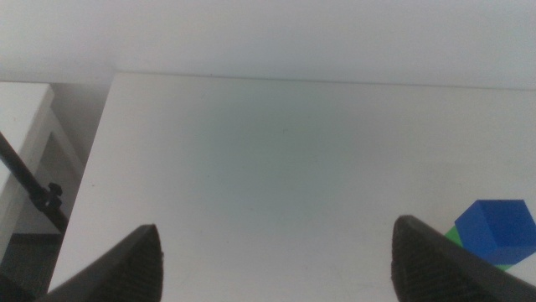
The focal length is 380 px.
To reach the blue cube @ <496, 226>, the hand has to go right.
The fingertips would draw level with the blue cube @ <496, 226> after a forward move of 22.2 cm.
